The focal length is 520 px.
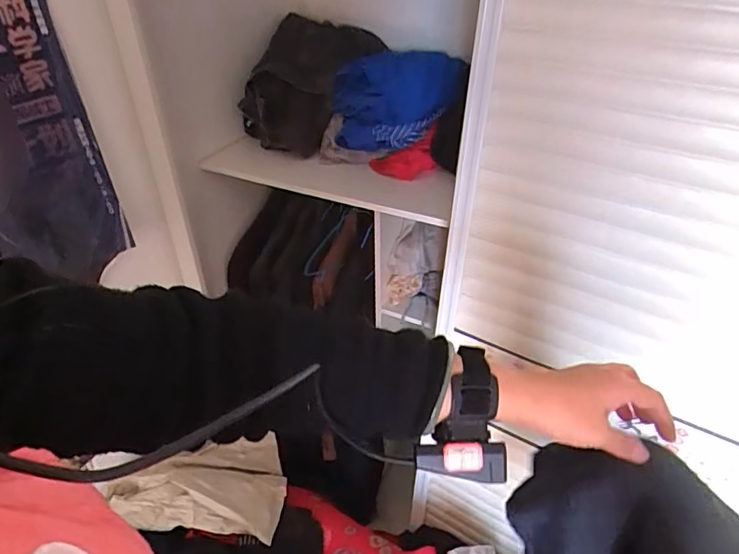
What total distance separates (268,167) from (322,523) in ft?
3.103

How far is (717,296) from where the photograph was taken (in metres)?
0.762

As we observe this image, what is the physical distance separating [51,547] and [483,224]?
2.587ft

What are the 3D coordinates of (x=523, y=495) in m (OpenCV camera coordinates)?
(0.190, 0.270, 0.644)

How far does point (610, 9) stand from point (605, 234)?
311 millimetres

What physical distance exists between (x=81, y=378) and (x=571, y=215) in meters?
0.688

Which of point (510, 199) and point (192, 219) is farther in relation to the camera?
point (192, 219)

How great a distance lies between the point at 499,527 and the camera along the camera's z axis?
1245mm

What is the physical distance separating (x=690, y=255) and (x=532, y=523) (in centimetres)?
43.9

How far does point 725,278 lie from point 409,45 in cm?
86.2

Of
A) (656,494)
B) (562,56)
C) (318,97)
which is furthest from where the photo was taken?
(318,97)

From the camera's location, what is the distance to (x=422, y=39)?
3.900 ft

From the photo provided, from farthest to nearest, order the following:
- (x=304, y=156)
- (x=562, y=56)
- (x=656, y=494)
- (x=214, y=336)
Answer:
(x=304, y=156) > (x=562, y=56) > (x=656, y=494) > (x=214, y=336)

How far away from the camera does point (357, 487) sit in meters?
1.682

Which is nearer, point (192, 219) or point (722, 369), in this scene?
point (722, 369)

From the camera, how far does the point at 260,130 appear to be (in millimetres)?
1168

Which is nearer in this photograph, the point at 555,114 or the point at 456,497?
the point at 555,114

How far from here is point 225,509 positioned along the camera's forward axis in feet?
4.039

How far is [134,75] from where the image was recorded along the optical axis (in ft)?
3.082

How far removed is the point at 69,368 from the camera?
321 mm

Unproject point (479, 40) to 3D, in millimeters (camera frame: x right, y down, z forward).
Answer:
(237, -510, 1121)

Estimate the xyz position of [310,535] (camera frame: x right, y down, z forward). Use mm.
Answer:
(-157, 681, 1375)

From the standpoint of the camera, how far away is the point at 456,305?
984 mm
